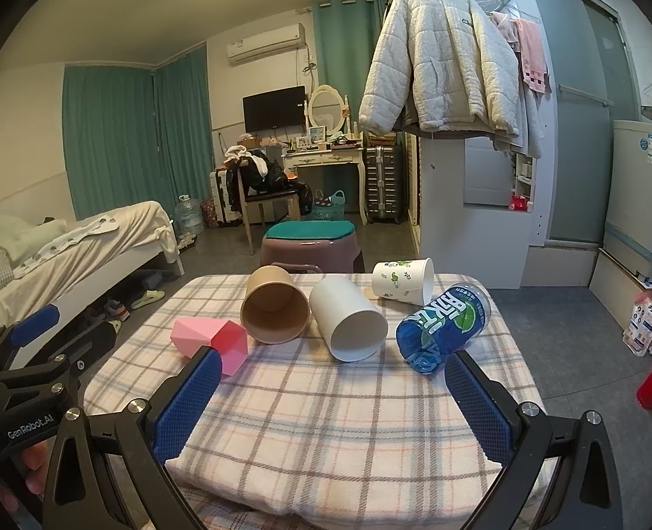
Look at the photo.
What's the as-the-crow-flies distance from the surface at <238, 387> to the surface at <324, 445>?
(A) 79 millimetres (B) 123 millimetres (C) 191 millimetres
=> (B)
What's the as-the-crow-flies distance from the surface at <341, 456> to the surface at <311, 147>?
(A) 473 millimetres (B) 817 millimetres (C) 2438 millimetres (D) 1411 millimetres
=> (C)
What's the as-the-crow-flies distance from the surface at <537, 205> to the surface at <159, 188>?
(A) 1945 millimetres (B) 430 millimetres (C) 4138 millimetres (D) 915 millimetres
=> (C)
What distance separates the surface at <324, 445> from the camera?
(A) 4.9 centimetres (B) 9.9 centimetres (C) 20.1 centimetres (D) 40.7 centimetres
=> (C)
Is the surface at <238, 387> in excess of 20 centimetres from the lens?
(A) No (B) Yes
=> (B)
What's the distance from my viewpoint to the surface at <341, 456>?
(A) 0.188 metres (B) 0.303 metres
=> (A)
